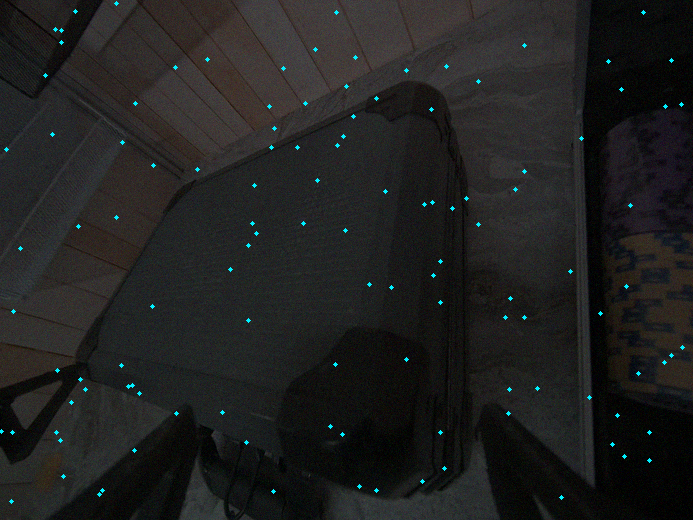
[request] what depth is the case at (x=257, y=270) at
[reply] About 0.182 metres
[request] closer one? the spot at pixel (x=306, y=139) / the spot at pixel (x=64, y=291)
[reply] The spot at pixel (x=306, y=139)
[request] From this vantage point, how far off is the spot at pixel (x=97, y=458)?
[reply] About 0.399 metres
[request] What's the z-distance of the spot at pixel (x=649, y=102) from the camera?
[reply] About 0.162 metres
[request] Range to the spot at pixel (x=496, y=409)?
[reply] About 0.089 metres
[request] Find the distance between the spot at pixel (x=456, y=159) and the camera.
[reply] About 0.209 metres
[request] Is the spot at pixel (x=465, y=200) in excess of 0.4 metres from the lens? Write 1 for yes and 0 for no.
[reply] 0
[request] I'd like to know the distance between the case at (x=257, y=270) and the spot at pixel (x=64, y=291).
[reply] About 0.608 metres
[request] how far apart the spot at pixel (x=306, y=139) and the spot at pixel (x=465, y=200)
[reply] About 0.133 metres
